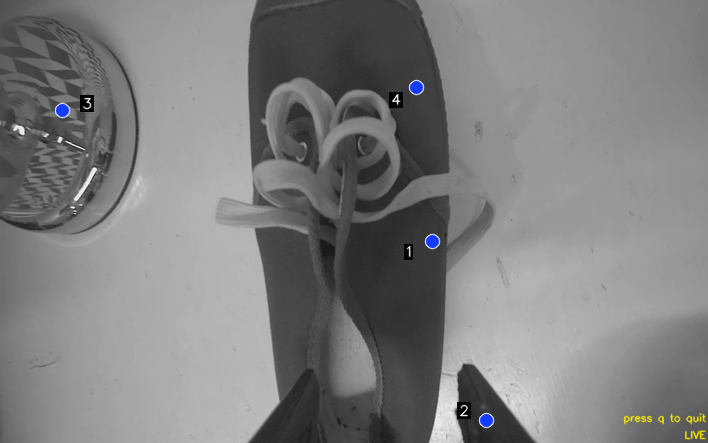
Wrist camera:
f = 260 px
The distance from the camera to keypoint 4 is 12.4 cm.
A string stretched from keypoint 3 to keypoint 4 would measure 24.0 cm.
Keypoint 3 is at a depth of 18.9 cm.
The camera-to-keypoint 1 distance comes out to 12.1 cm.
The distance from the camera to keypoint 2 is 6.5 cm.
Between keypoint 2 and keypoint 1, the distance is 6.9 cm.
